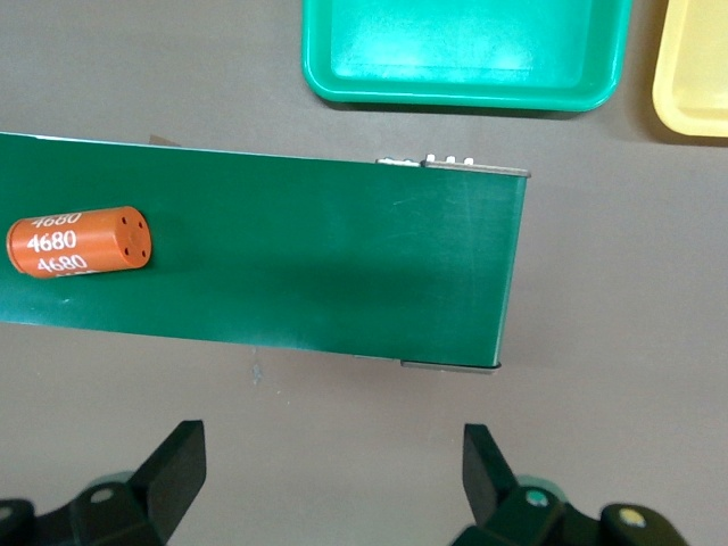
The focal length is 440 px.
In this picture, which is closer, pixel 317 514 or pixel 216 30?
pixel 216 30

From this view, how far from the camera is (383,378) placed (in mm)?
431

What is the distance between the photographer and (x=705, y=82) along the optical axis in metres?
0.361

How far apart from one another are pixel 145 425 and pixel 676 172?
56.1 centimetres

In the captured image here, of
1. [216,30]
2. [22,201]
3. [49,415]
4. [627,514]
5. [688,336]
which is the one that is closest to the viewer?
[627,514]

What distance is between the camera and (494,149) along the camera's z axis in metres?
0.381

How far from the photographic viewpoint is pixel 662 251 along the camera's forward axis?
0.394 metres

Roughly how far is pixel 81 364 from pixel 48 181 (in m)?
0.200

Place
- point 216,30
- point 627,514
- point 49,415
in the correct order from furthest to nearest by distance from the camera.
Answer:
point 49,415 → point 216,30 → point 627,514

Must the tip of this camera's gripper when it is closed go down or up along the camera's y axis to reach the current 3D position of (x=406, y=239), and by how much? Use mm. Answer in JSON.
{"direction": "up", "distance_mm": 86}

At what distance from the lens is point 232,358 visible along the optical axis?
0.432 meters

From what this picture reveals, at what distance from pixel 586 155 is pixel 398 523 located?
1.348ft

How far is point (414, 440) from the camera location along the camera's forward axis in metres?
0.444

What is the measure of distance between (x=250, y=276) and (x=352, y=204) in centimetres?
9.6

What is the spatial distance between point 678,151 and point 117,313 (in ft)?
1.599

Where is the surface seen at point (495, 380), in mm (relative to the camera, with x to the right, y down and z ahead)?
(125, 103, 427)

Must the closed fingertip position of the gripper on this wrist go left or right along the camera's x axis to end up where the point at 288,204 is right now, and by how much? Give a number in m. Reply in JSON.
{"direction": "left", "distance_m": 0.048}

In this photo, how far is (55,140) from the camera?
0.325 meters

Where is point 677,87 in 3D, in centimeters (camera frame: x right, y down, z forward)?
(25.8, -15.6, 36.2)

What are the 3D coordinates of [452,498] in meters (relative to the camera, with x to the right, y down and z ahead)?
(0.089, 0.234, 0.458)

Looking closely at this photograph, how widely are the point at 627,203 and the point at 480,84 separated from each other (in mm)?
167

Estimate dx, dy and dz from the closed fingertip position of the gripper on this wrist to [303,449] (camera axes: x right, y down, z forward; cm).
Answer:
(-5.5, 12.0, 28.8)

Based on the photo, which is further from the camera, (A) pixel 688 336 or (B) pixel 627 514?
(A) pixel 688 336

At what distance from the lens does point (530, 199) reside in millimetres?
389

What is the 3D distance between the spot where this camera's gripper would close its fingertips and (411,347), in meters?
0.188

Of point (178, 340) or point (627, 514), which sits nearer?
point (627, 514)

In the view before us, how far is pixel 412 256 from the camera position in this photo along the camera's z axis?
33.2cm
